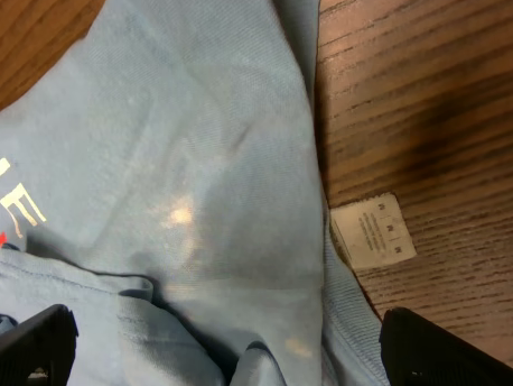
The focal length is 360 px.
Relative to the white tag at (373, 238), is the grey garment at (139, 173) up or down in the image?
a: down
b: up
b
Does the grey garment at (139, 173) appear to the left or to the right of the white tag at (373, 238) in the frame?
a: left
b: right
a
